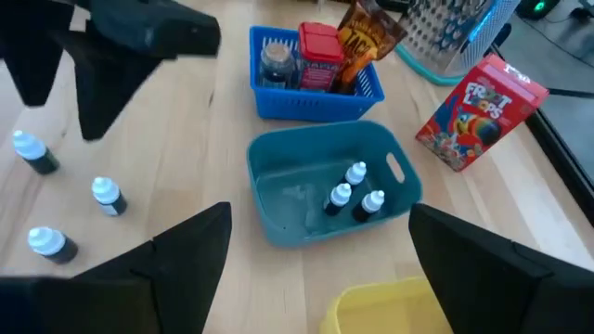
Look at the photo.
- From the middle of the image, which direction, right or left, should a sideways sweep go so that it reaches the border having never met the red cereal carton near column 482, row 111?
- Left.
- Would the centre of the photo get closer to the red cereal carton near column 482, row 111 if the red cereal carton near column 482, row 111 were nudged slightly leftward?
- Yes.
